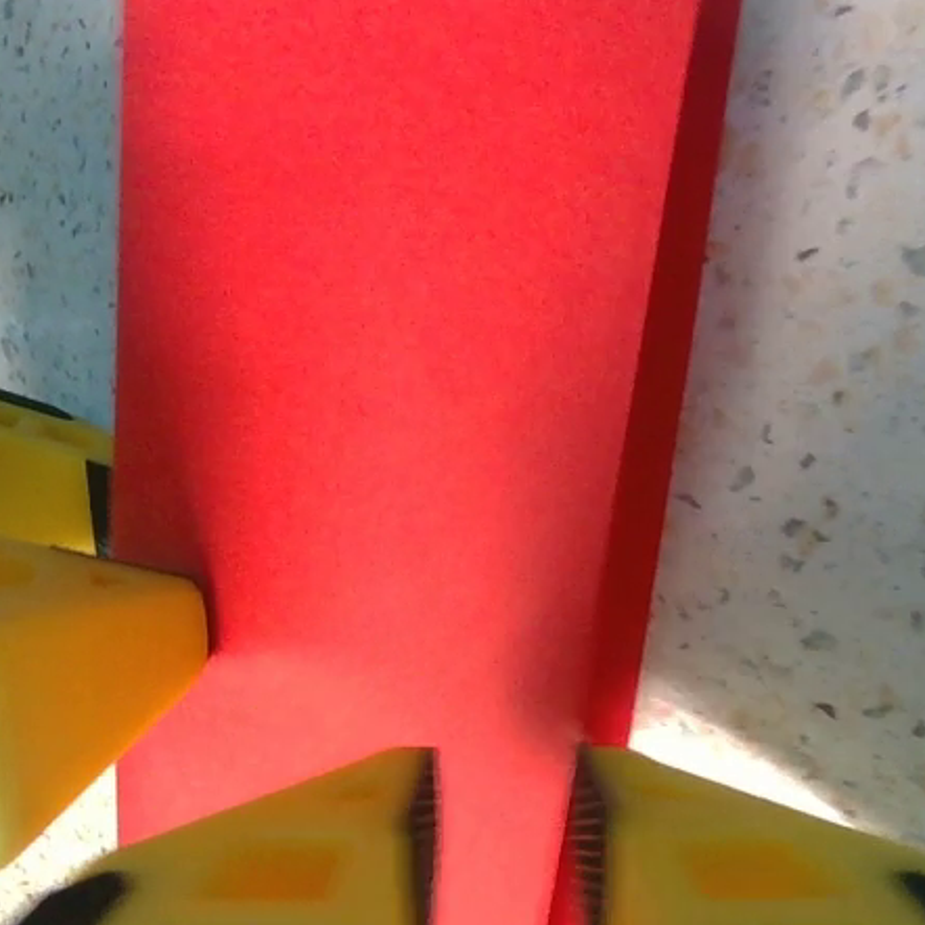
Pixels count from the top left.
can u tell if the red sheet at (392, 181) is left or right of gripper left
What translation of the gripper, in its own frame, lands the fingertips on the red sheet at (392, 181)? 0.5 in left; 2.4 in up; 1.4 in forward
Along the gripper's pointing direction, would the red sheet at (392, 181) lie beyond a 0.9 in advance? yep
